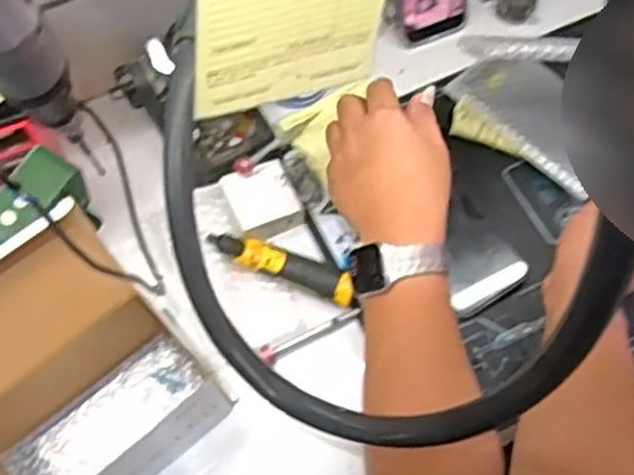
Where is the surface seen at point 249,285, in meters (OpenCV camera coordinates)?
(-0.060, 0.044, 0.672)

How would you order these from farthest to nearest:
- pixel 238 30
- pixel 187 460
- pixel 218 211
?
pixel 218 211 → pixel 187 460 → pixel 238 30

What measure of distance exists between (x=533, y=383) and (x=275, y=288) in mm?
362

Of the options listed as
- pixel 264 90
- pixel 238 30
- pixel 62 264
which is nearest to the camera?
pixel 238 30

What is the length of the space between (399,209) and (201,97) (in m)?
0.24

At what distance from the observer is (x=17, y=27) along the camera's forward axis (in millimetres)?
264

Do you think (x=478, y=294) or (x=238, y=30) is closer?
(x=238, y=30)

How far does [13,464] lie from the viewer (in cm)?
59.3

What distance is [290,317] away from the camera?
65.4 centimetres

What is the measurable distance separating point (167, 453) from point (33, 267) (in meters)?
0.18

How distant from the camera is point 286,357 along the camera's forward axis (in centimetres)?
63.7

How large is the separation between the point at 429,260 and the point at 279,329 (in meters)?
0.16

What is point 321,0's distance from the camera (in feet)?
1.18

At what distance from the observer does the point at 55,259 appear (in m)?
0.53

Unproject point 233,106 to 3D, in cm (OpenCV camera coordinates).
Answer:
(-4.2, -6.5, 38.1)

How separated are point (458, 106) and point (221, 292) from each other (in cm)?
28.6

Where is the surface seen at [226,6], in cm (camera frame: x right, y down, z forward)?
(-3.9, -10.0, 33.3)

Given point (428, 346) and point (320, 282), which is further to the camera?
point (320, 282)

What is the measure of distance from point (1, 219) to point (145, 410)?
191mm

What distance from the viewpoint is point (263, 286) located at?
666 mm

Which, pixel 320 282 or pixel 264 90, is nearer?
pixel 264 90

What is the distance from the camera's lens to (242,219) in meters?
0.68

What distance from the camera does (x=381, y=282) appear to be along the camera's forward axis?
558mm
